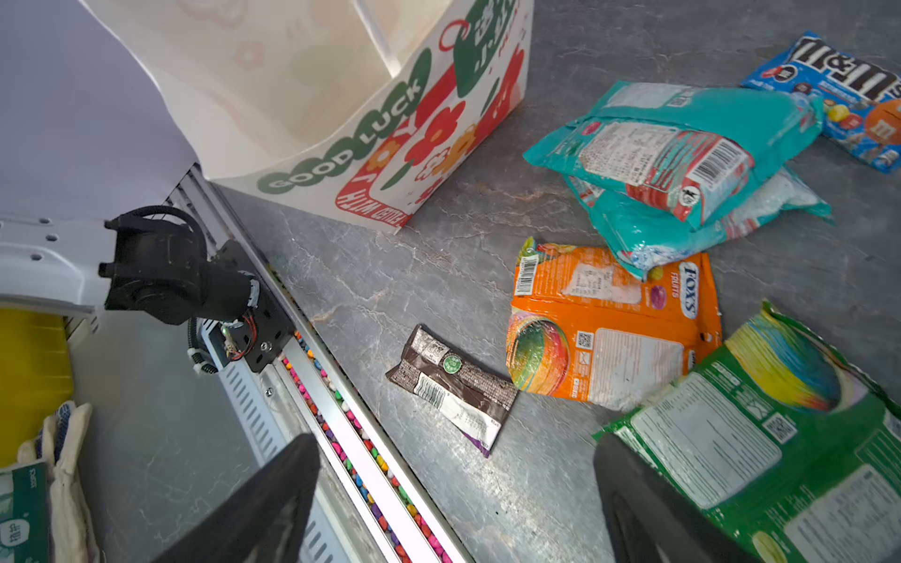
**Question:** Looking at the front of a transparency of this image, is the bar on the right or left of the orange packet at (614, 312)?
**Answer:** left

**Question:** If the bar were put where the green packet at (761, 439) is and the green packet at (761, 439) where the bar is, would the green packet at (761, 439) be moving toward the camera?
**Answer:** no

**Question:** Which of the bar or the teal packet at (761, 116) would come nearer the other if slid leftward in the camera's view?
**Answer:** the teal packet

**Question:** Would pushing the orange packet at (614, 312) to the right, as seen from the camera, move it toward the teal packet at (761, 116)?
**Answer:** yes

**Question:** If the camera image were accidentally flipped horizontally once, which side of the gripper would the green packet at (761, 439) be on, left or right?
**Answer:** left

